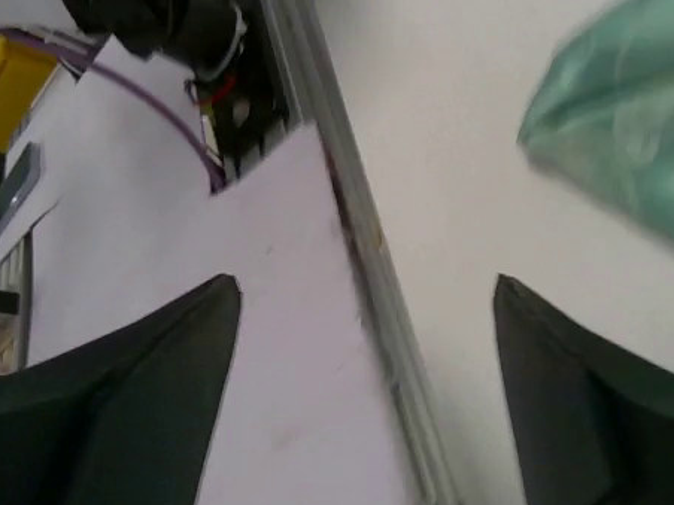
**Question:** What depth does the camera see point (661,88) at? Answer in a sentence.
**Answer:** As far as I can tell, point (661,88) is 22.1 cm from the camera.

**Question:** Check if point (60,81) is closer to camera than point (413,215). Return a boolean.
**Answer:** False

**Question:** I'd like the distance from the camera to point (106,502). Answer in a sentence.
**Answer:** The depth at point (106,502) is 8.4 cm.

